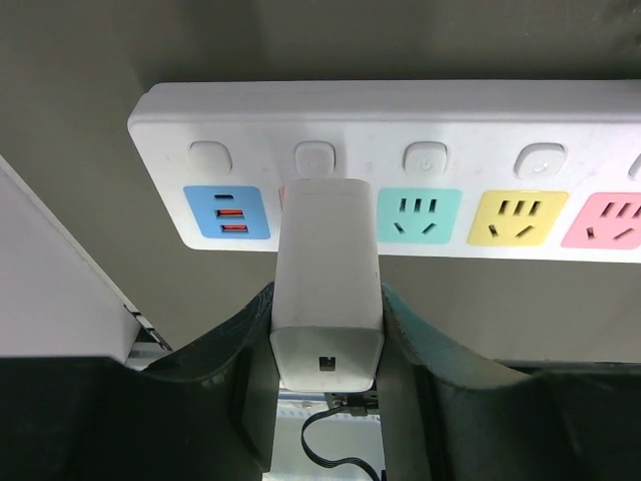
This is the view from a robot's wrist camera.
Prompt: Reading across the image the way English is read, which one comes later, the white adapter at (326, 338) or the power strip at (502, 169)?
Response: The power strip.

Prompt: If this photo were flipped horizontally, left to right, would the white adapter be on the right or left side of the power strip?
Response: Right.

